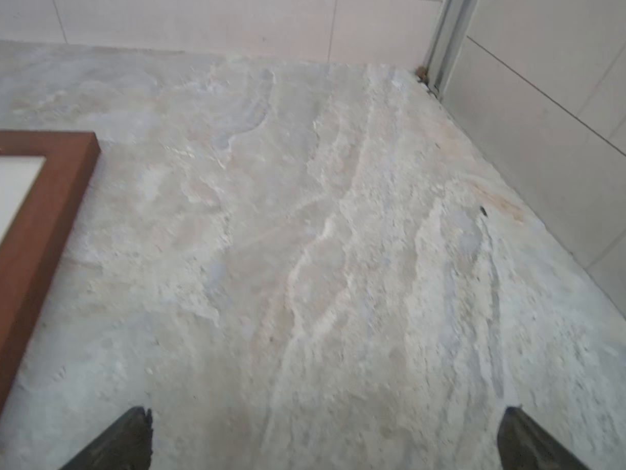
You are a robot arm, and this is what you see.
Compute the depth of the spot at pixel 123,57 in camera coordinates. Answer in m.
0.374 m
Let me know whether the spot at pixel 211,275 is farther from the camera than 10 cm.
yes
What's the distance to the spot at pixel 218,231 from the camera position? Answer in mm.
220 mm
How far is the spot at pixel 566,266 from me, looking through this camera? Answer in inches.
9.4 in
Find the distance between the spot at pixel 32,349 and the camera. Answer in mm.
160 mm
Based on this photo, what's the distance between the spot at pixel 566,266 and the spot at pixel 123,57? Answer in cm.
45.4 cm
